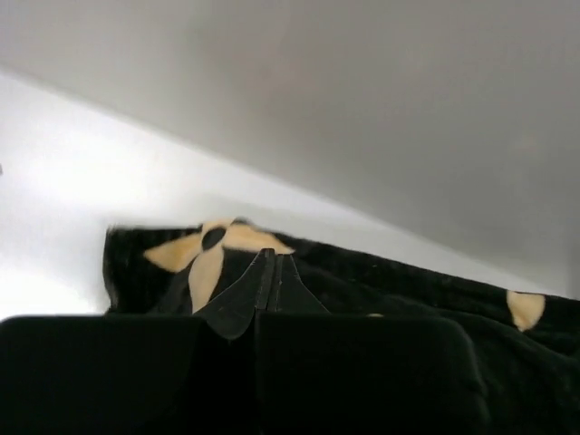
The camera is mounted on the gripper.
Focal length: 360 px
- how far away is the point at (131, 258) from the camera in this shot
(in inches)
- Close to 14.7 inches.
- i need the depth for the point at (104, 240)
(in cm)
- 37.1 centimeters from the camera.
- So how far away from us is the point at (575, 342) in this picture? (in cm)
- 39.1 centimeters or so.
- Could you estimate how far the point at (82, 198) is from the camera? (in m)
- Around 0.369 meters.
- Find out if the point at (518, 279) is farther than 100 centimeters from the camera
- No
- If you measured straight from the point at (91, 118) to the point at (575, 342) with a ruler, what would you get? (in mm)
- ~590 millimeters
